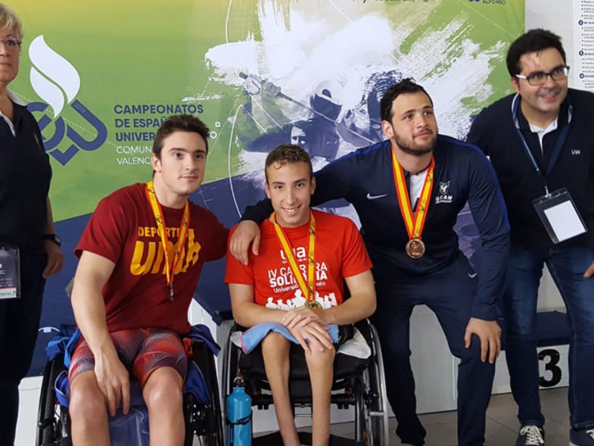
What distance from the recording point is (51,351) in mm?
2074

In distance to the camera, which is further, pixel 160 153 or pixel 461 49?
pixel 461 49

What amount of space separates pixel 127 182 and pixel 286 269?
145cm

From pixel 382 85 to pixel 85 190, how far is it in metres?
1.87

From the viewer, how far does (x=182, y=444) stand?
6.06ft

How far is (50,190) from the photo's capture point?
11.1ft

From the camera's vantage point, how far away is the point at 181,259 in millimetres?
2175

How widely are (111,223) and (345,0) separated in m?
2.41

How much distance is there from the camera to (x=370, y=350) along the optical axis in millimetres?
2294

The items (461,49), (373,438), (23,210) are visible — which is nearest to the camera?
(23,210)

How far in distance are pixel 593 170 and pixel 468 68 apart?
1521mm

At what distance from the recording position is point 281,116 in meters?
3.76

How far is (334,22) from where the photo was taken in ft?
12.5

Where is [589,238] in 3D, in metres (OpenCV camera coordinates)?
(1.23, 0.06, 2.75)

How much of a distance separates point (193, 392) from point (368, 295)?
0.78m

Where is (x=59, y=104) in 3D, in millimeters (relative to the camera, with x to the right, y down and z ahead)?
(-1264, -628, 3340)

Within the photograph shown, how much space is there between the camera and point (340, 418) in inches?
125

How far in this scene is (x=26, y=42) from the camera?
3261 millimetres

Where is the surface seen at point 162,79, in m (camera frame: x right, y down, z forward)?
(-0.75, -0.79, 3.51)

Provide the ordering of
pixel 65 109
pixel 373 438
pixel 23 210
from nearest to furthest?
pixel 23 210 → pixel 373 438 → pixel 65 109

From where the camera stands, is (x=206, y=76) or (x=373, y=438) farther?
(x=206, y=76)

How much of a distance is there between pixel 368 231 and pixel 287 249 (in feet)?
1.47
